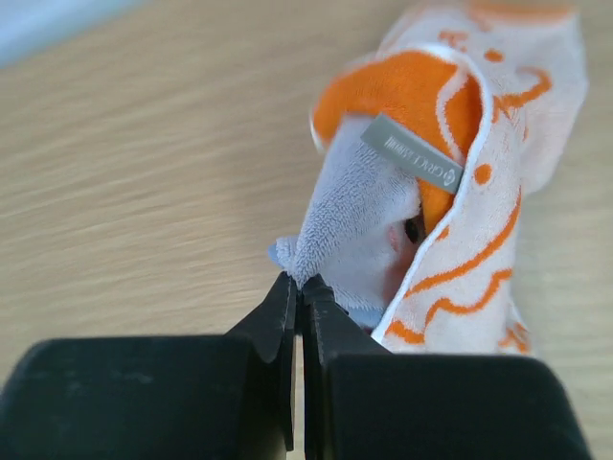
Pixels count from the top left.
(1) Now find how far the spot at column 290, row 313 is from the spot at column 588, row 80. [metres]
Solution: 0.320
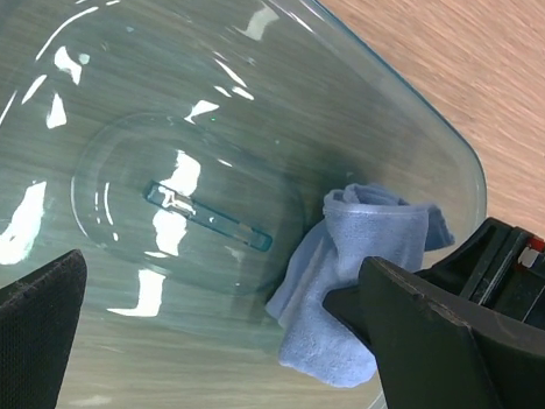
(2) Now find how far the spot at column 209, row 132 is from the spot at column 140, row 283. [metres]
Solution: 0.112
